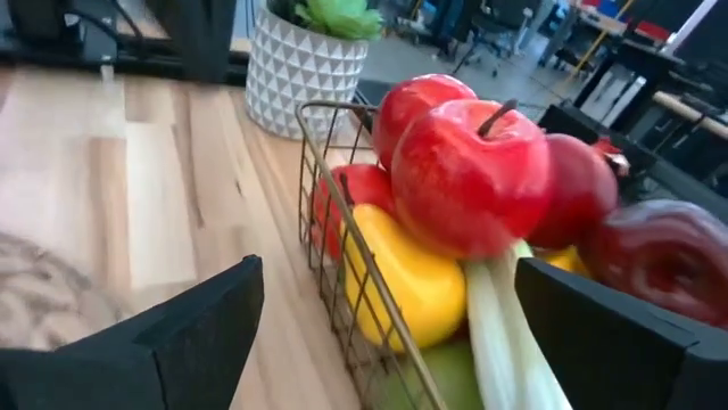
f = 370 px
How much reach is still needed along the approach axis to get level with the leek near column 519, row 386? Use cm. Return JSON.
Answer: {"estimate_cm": 1.1}
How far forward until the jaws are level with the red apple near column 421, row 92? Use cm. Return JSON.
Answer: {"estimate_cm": 15.3}
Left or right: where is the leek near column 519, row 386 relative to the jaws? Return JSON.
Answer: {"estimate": "right"}
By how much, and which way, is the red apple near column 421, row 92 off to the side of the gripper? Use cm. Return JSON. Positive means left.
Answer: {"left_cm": -2.7}
